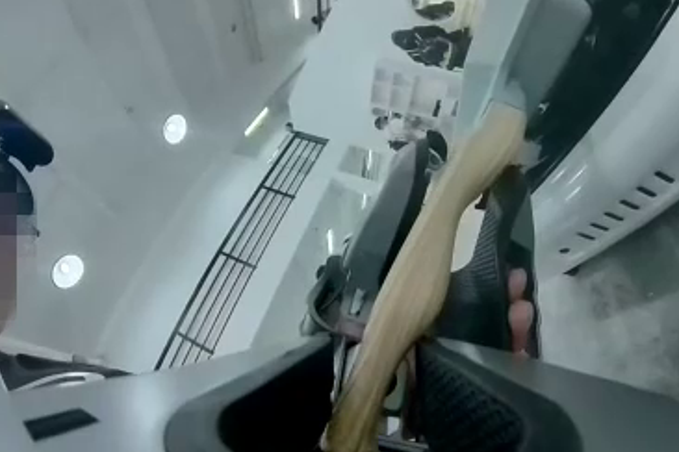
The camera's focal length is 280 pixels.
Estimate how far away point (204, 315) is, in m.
3.639
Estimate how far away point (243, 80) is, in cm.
548.4
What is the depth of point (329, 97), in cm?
477.3
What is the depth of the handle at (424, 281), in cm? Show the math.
Physical size ≈ 2.1 cm
Endpoints: (393, 267), (445, 291)
Size in pixels = √((445 − 393)² + (291 − 267)²) = 57 px
Depth = focal length × physical size / size in pixels = 280 × 2.1 / 57 = 10.3 cm
